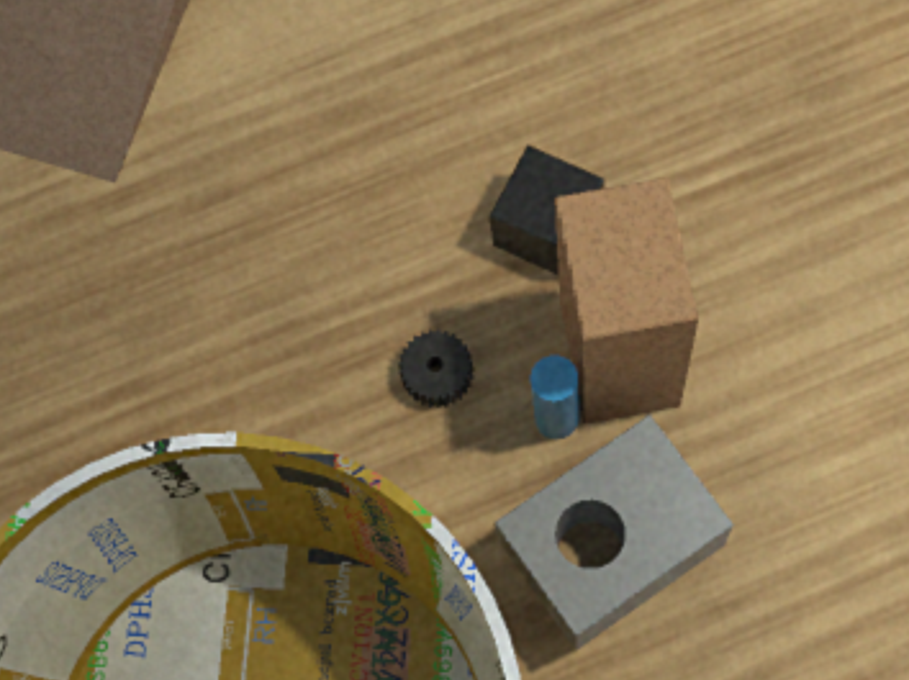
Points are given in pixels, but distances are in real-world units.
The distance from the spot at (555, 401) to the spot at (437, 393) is 6.2 centimetres.
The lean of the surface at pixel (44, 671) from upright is 11 degrees.
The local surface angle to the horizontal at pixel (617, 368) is 90 degrees.
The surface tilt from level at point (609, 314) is 0 degrees.
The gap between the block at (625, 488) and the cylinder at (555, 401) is 1.8 centimetres.
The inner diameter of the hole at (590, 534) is 2.4 centimetres.
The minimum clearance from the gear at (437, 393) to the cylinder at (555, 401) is 2.7 centimetres.
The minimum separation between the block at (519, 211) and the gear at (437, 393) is 4.2 centimetres.
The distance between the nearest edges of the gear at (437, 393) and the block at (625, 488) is 5.4 centimetres.
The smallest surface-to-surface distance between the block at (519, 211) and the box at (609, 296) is 0.9 centimetres.
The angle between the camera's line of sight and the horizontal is 72 degrees.
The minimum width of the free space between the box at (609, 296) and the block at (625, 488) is 1.0 centimetres.
